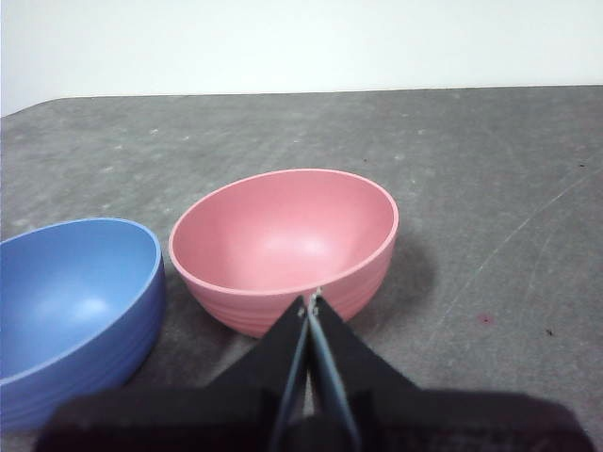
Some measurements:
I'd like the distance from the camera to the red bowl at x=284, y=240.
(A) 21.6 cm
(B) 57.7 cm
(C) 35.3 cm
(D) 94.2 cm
C

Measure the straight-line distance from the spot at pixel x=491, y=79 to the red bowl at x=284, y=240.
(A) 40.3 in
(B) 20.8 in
B

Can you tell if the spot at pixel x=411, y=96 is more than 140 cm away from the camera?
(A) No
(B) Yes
A

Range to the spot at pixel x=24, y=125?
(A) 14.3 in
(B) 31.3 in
B

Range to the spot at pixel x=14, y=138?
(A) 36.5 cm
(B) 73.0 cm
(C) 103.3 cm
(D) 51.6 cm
B

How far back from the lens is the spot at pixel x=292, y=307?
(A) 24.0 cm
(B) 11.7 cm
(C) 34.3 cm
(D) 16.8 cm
B

